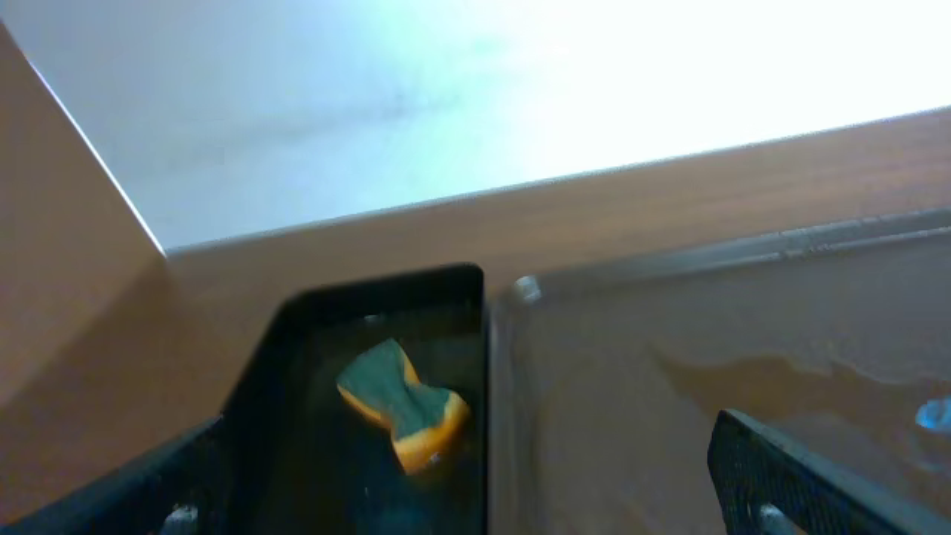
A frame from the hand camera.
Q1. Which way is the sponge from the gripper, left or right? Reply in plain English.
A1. Relative to the end effector, the sponge falls on the left.

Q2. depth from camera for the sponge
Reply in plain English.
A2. In camera coordinates, the sponge has a depth of 31.8 cm.

